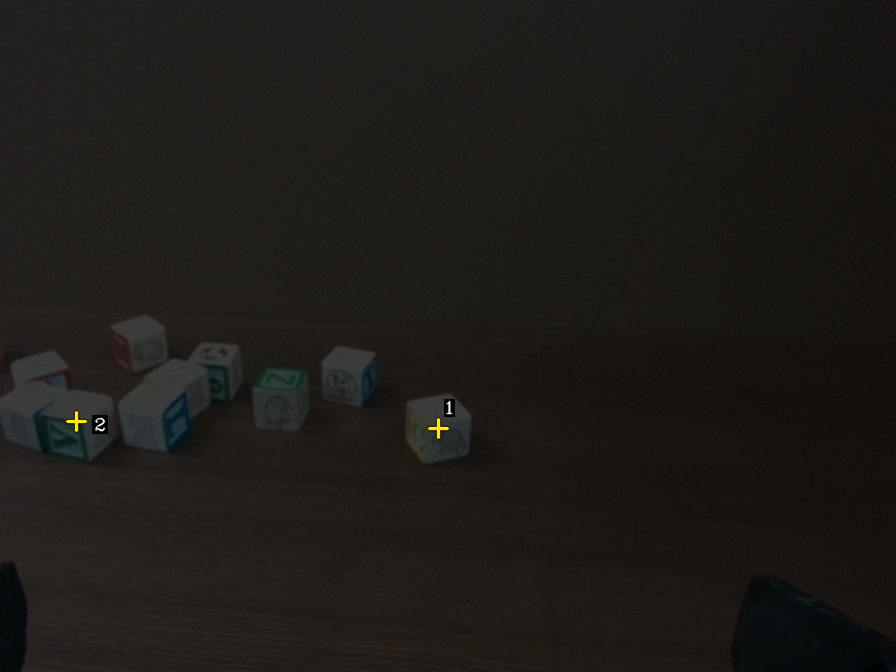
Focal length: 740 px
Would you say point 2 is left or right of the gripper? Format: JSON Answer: {"result": "left"}
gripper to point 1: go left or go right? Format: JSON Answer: {"result": "right"}
